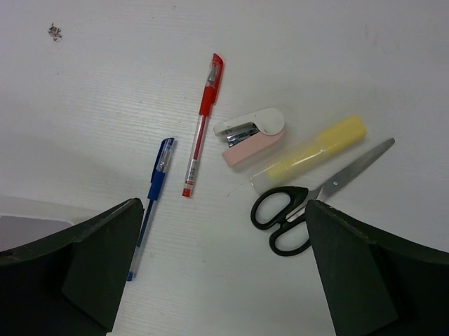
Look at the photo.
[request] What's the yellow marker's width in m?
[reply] 0.024 m
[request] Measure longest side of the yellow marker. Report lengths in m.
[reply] 0.115 m
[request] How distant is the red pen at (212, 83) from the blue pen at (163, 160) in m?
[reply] 0.093 m
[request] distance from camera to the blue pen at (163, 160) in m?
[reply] 0.276 m
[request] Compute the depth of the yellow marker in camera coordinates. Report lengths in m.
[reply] 0.251 m
